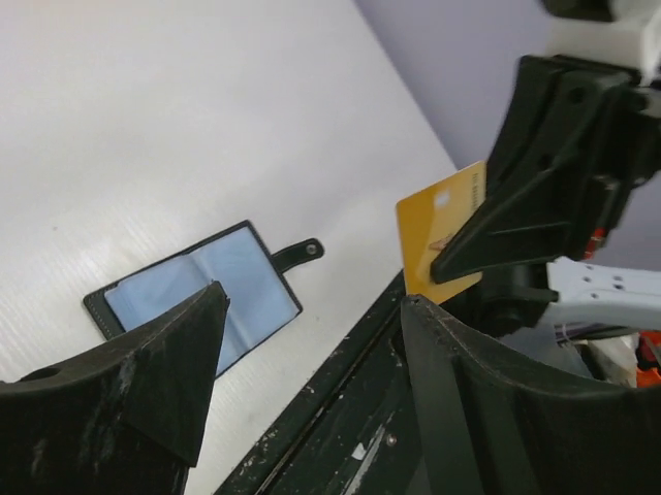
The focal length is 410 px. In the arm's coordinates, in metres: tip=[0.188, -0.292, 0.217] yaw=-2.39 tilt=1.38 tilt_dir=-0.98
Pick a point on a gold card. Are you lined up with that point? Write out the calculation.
Gold card: pixel (432, 216)
Where the gripper would land if lowered straight down: (148, 373)
Error right in the picture: about 0.063 m
Error up in the picture: about 0.056 m
Picture right, in the arm's axes = (cos(yaw), sin(yaw)) = (cos(-2.39), sin(-2.39)) = (-0.731, -0.683)
Picture up, in the arm's axes = (-sin(yaw), cos(yaw)) = (0.683, -0.731)
Move = error right * picture right + error up * picture up = 0.063 * (-0.731, -0.683) + 0.056 * (0.683, -0.731) = (-0.008, -0.084) m
Goal = tip + move = (0.188, -0.292) + (-0.008, -0.084) = (0.180, -0.376) m
Distance to move = sqrt((-0.008)^2 + (-0.084)^2) = 0.084 m
Lined up (within 0.02 m)? 0.084 >= 0.02, so no
